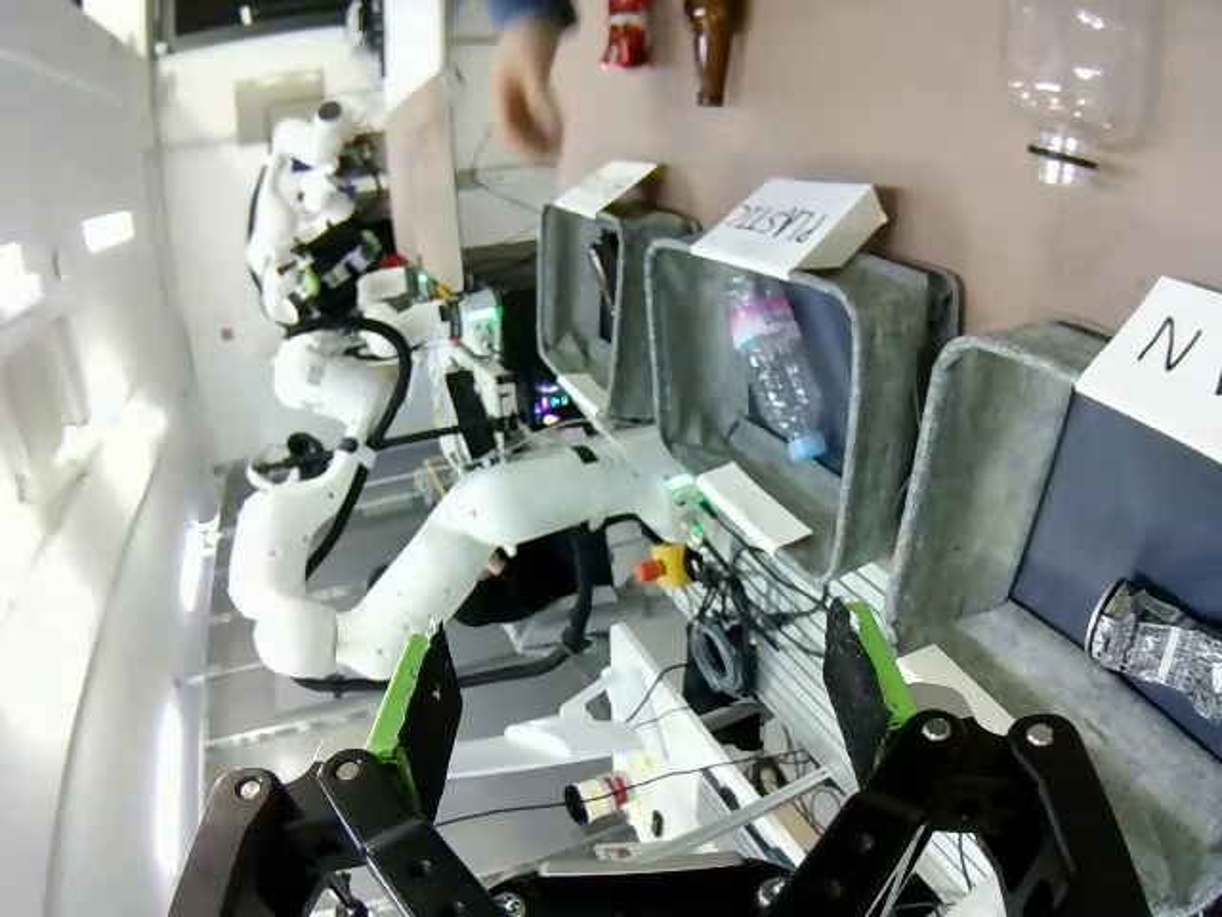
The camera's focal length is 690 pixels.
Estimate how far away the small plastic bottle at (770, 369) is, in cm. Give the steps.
True size ~ 5.4 cm
Opposite edges: (749, 378), (806, 356)
Size in pixels = sqrt((806 - 749)**2 + (378 - 356)**2) = 61 px
Distance from the camera = focal length * true size / size in pixels = 690 * 5.4 / 61 = 61.1 cm
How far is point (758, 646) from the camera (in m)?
1.045
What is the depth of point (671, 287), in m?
0.638
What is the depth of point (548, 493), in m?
0.984
